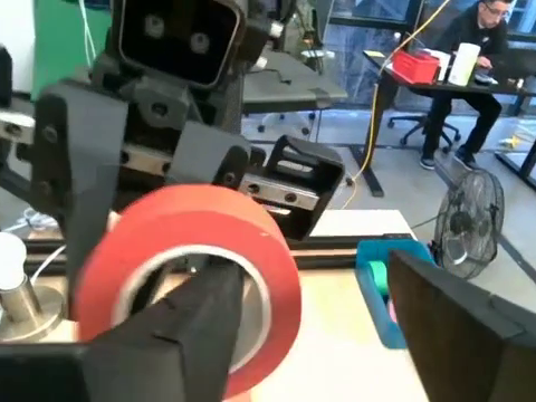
**Operator check: the orange tape roll left or right of TCP?**
left

